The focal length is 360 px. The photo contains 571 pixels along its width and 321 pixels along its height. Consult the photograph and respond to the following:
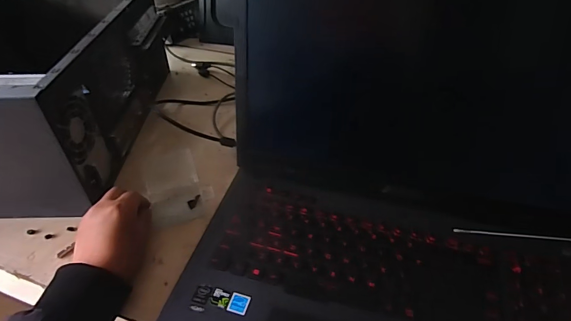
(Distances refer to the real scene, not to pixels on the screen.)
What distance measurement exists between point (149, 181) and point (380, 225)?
304 mm

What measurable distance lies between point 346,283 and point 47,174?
0.370m

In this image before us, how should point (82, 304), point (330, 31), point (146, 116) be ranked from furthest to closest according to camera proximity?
point (330, 31), point (146, 116), point (82, 304)

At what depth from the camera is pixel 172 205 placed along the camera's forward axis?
46.9 centimetres

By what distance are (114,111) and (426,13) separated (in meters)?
0.556

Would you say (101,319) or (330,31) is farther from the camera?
(330,31)

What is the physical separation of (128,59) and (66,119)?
0.572 ft

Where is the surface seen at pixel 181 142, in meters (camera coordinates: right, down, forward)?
(-0.169, -0.029, 0.582)

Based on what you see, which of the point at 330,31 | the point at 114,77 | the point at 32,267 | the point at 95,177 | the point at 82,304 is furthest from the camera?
the point at 330,31

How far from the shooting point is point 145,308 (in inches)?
14.69

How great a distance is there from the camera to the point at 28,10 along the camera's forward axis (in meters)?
0.650

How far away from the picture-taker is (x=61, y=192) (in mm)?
454

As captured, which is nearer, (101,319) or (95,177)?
(101,319)

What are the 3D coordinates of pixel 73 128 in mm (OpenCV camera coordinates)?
(-248, -38, 422)

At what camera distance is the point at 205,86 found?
0.715 meters

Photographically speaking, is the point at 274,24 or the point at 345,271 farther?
the point at 274,24

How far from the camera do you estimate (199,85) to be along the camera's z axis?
0.716m

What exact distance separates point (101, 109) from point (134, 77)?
112 mm

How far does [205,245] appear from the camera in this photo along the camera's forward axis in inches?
15.49

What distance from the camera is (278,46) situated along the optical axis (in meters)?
0.770

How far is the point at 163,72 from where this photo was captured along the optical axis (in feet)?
2.349

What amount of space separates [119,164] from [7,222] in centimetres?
15.2

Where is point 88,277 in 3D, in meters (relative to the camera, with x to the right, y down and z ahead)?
(-0.185, 0.110, 0.338)
